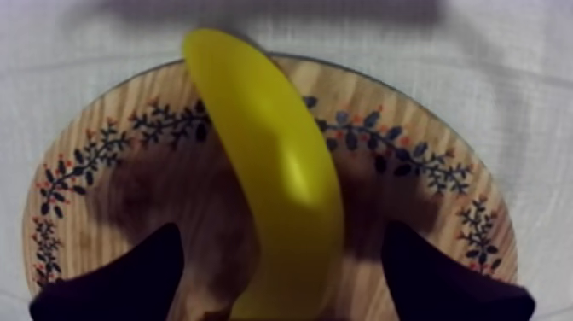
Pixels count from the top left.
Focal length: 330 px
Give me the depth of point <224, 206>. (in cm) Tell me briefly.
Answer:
The z-distance from the camera to point <224, 206> is 14.4 centimeters.
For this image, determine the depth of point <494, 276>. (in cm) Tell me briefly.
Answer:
Point <494, 276> lies at roughly 14.9 centimeters from the camera.
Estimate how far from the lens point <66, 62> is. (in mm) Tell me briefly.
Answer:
Point <66, 62> is at a depth of 130 millimeters.
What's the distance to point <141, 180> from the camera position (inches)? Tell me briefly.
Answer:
Point <141, 180> sits 5.5 inches from the camera.
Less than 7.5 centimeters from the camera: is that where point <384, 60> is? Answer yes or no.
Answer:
no
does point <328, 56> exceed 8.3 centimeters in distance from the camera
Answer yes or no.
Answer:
yes
